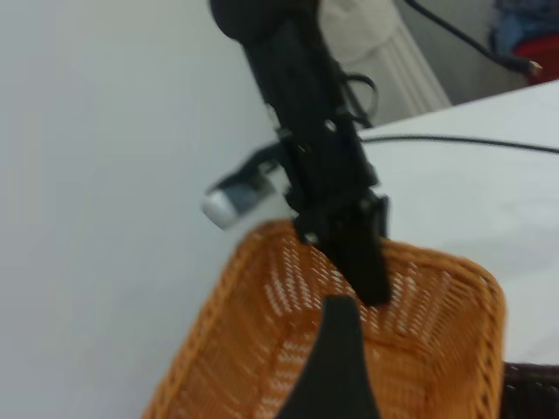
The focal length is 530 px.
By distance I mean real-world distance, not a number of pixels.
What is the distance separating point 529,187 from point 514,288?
0.150 metres

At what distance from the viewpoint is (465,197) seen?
0.734 meters

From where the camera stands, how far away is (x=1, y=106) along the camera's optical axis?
0.573 meters

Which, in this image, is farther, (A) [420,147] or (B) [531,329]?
(A) [420,147]

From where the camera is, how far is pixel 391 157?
86.3 centimetres

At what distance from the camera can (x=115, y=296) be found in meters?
0.677

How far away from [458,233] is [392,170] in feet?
0.586

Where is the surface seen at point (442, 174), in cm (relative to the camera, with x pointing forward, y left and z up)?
(78.2, -22.8, 6.1)

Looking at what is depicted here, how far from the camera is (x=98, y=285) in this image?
658mm

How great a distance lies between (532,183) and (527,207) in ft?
0.128

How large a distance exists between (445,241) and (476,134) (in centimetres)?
19.3

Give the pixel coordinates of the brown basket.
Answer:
[437,349]

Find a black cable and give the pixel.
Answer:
[464,140]

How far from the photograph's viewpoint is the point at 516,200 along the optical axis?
69.0 centimetres

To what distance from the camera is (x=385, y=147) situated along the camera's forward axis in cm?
88.5

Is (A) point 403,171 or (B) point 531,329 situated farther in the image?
(A) point 403,171

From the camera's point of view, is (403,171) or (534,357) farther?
(403,171)

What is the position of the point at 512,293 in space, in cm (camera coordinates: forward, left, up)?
(61.6, -25.9, -8.9)

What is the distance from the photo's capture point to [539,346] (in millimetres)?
564
